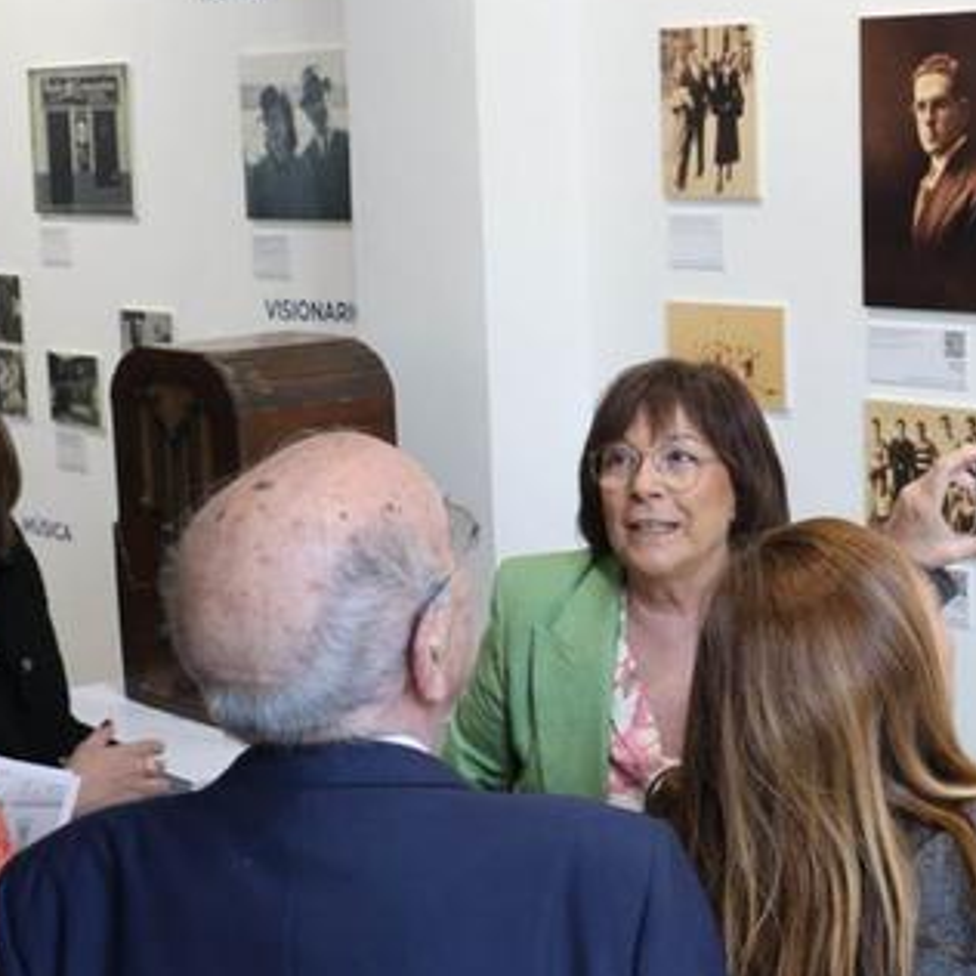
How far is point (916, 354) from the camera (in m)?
4.45
